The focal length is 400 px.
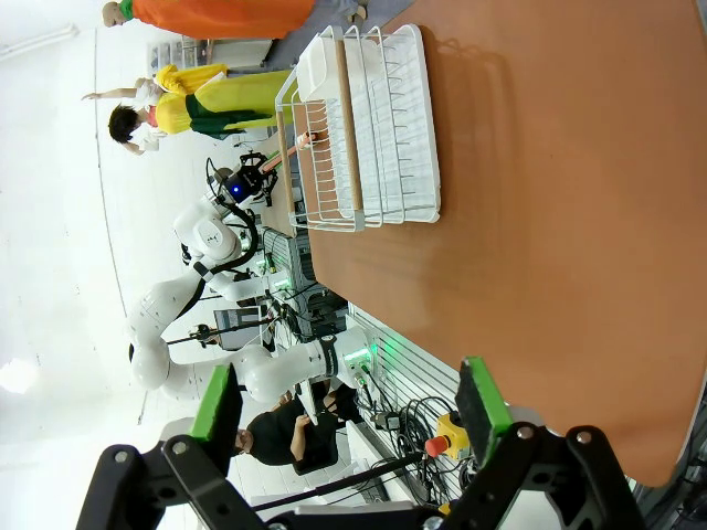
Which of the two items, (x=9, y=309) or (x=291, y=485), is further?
(x=9, y=309)

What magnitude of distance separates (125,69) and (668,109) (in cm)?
506.0

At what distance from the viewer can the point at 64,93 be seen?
3423 mm

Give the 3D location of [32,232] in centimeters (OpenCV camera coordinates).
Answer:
(-364.6, -45.8, 347.3)

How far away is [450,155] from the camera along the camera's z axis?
56.0cm

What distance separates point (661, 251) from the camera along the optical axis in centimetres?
28.1

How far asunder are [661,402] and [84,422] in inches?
188.78

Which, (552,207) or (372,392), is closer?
(552,207)

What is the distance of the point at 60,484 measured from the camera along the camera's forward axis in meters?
2.56

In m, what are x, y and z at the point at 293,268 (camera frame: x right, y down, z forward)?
(-0.363, -0.024, 2.366)

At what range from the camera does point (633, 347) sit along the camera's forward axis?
322 mm

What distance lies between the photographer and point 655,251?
287mm

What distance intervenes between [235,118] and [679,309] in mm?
2540

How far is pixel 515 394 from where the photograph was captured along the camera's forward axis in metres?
0.51

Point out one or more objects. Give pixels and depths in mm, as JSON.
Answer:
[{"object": "table", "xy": [551, 222], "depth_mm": 405}]

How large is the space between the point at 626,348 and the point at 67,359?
507.8 cm

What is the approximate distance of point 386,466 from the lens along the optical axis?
80.4 centimetres

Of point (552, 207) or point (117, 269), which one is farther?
point (117, 269)
